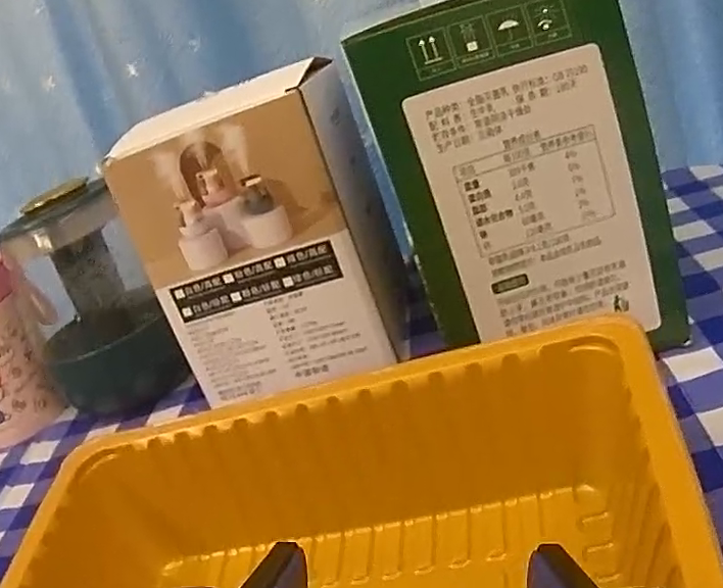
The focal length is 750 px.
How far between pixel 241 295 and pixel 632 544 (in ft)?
0.954

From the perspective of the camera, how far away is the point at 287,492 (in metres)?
0.335

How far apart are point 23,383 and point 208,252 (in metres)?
0.234

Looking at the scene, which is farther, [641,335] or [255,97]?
[255,97]

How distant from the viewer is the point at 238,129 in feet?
1.395

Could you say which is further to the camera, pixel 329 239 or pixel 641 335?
pixel 329 239

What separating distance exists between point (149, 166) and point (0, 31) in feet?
1.568

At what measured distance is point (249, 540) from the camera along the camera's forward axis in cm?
34.7

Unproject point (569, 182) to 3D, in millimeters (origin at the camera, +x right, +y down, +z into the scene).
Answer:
(96, -54, 347)

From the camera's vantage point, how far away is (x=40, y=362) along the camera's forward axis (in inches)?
23.33

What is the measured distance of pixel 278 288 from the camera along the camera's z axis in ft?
1.521

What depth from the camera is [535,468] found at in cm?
30.8

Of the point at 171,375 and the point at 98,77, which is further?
the point at 98,77

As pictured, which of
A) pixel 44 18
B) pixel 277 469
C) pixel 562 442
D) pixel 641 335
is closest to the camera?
pixel 641 335

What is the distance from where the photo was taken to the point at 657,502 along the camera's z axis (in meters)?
0.215

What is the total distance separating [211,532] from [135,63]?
1.787 ft

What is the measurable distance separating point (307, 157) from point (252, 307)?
0.335 ft

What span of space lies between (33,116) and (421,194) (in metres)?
0.625

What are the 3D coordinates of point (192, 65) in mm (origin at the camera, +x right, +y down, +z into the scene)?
(-173, -235, 745)

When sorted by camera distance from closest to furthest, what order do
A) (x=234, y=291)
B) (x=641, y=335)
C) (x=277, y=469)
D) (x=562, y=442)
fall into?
1. (x=641, y=335)
2. (x=562, y=442)
3. (x=277, y=469)
4. (x=234, y=291)

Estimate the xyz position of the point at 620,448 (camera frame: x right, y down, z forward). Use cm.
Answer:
(9.7, 5.7, 27.1)

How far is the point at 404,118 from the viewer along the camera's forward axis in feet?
1.106

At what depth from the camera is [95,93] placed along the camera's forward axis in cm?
77.2
